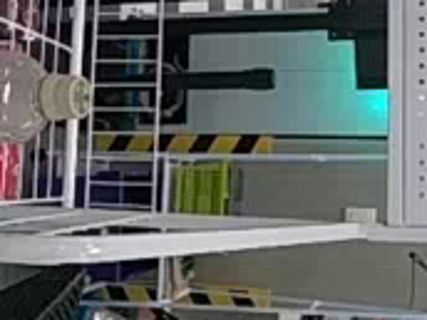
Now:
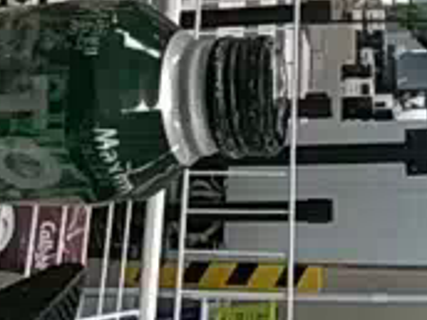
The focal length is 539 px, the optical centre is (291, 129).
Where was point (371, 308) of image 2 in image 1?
[313, 170]
